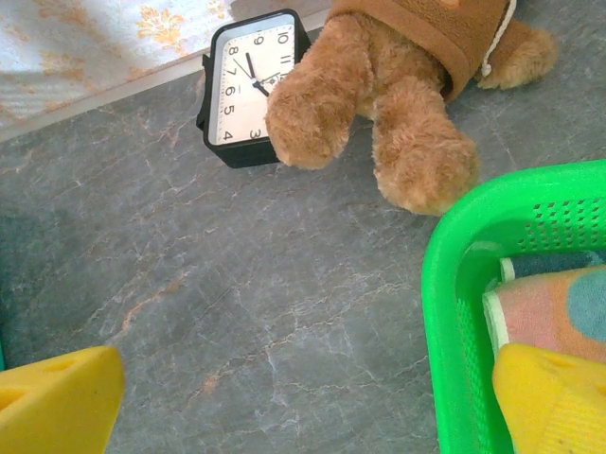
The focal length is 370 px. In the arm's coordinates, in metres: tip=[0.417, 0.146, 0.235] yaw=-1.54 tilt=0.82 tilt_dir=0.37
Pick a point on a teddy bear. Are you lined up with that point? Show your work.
Teddy bear: pixel (398, 104)
Going straight down, the gripper lands at: (399, 348)
Offset right in the picture: about 0.020 m
Offset up in the picture: about 0.162 m
Picture right, in the arm's axes = (cos(yaw), sin(yaw)) = (cos(-1.54), sin(-1.54)) = (0.031, -1.000)
Picture up, in the arm's axes = (-sin(yaw), cos(yaw)) = (1.000, 0.031)
Move = offset right * picture right + offset up * picture up = 0.020 * (0.031, -1.000) + 0.162 * (1.000, 0.031) = (0.163, -0.015) m
New position = tip + move = (0.417, 0.146) + (0.163, -0.015) = (0.580, 0.131) m
Length of the move = sqrt(0.163^2 + (-0.015)^2) = 0.164 m
Lined up (within 0.02 m)? 0.164 >= 0.02, so no
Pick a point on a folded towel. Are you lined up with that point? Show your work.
Folded towel: pixel (559, 307)
Going straight down, the gripper lands at: (399, 348)
Offset right in the picture: about 0.105 m
Offset up in the picture: about 0.026 m
Picture right, in the arm's axes = (cos(yaw), sin(yaw)) = (cos(-1.54), sin(-1.54)) = (0.031, -1.000)
Picture up, in the arm's axes = (-sin(yaw), cos(yaw)) = (1.000, 0.031)
Move = offset right * picture right + offset up * picture up = 0.105 * (0.031, -1.000) + 0.026 * (1.000, 0.031) = (0.029, -0.104) m
New position = tip + move = (0.417, 0.146) + (0.029, -0.104) = (0.446, 0.042) m
Length of the move = sqrt(0.029^2 + (-0.104)^2) = 0.108 m
Lined up (within 0.02 m)? 0.108 >= 0.02, so no
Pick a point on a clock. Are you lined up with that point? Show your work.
Clock: pixel (248, 85)
Going straight down, the gripper lands at: (399, 348)
Offset right in the picture: about -0.123 m
Offset up in the picture: about 0.246 m
Picture right, in the arm's axes = (cos(yaw), sin(yaw)) = (cos(-1.54), sin(-1.54)) = (0.031, -1.000)
Picture up, in the arm's axes = (-sin(yaw), cos(yaw)) = (1.000, 0.031)
Move = offset right * picture right + offset up * picture up = -0.123 * (0.031, -1.000) + 0.246 * (1.000, 0.031) = (0.242, 0.131) m
New position = tip + move = (0.417, 0.146) + (0.242, 0.131) = (0.659, 0.277) m
Length of the move = sqrt(0.242^2 + 0.131^2) = 0.275 m
Lined up (within 0.02 m)? 0.275 >= 0.02, so no
